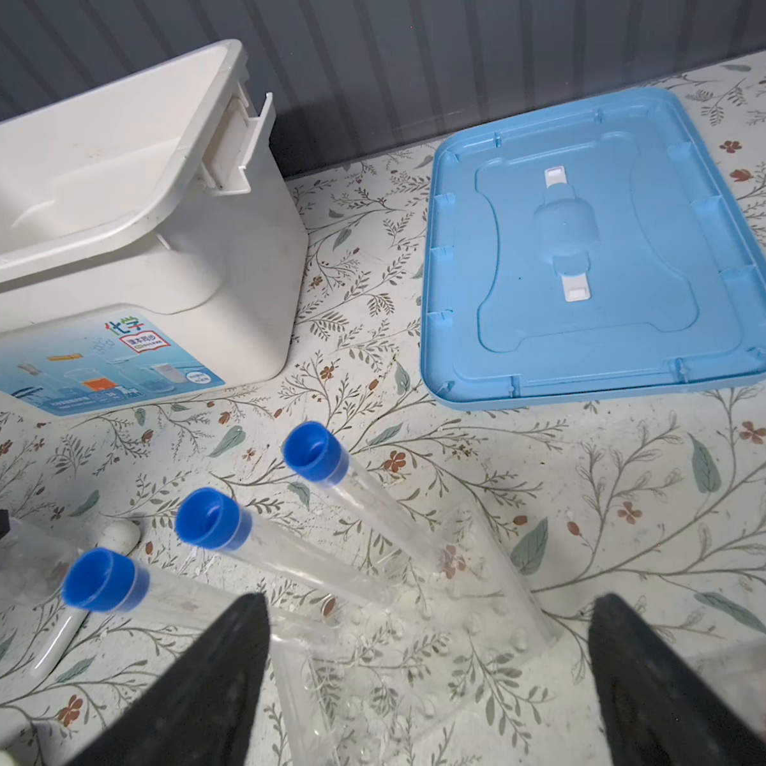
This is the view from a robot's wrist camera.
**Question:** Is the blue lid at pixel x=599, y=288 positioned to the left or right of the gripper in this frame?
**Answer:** To line up with the blue lid at pixel x=599, y=288, the gripper must shift right.

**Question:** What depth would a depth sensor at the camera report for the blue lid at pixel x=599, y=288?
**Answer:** The blue lid at pixel x=599, y=288 is at a depth of 335 millimeters.

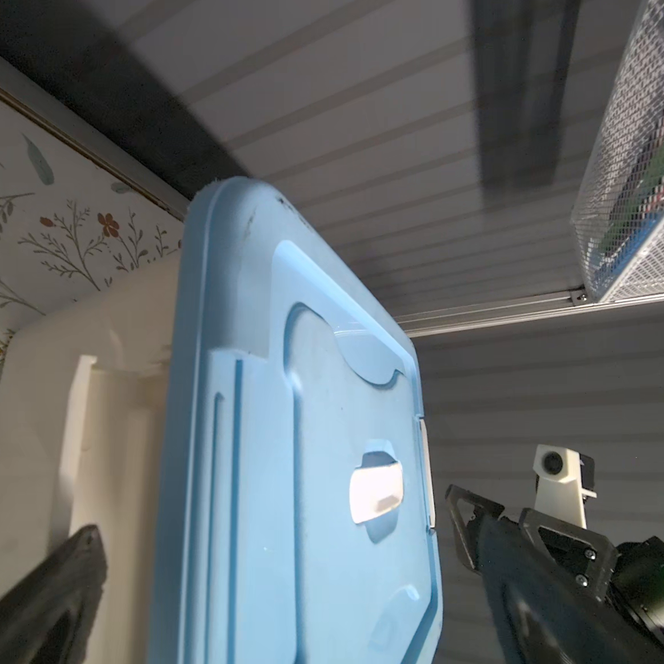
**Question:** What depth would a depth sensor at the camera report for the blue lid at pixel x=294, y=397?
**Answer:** The blue lid at pixel x=294, y=397 is at a depth of 160 millimeters.

